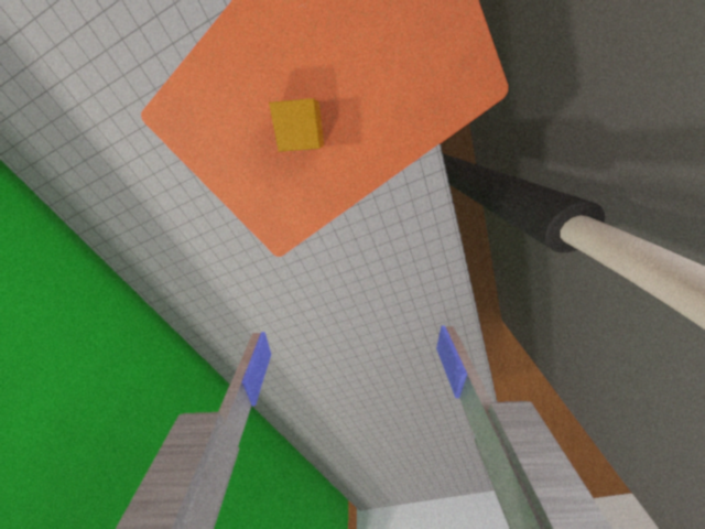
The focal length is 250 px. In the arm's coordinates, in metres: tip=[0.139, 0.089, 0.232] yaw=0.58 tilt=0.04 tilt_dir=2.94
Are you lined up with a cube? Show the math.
Cube: pixel (297, 125)
Where the gripper would land: (354, 194)
Error right in the image ≈ -0.067 m
Error up in the image ≈ 0.100 m
Image right, in the arm's axes = (cos(yaw), sin(yaw)) = (cos(0.58), sin(0.58)) = (0.836, 0.548)
Image up, in the arm's axes = (-sin(yaw), cos(yaw)) = (-0.548, 0.836)
Move = error right × image right + error up × image up = -0.067 × (0.836, 0.548) + 0.100 × (-0.548, 0.836) = (-0.111, 0.047) m
Goal = tip + move = (0.139, 0.089) + (-0.111, 0.047) = (0.028, 0.136) m
Length of the move = √((-0.111)² + 0.047²) = 0.121 m
Lined up (within 0.02 m)? 0.121 ≥ 0.02, so no
